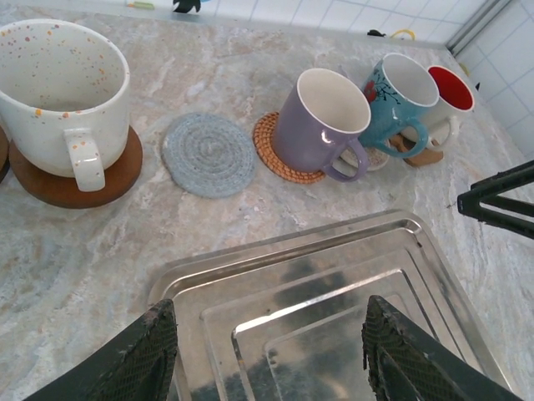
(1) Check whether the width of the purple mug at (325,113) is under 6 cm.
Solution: nope
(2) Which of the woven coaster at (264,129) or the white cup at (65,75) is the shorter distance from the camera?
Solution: That would be the white cup.
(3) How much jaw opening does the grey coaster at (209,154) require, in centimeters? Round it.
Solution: Just about 10 cm.
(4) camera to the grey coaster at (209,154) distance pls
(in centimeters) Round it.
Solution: Roughly 36 cm.
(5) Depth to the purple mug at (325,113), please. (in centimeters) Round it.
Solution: Roughly 39 cm from the viewpoint.
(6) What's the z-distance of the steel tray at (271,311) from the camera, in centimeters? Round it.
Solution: That's 31 cm.
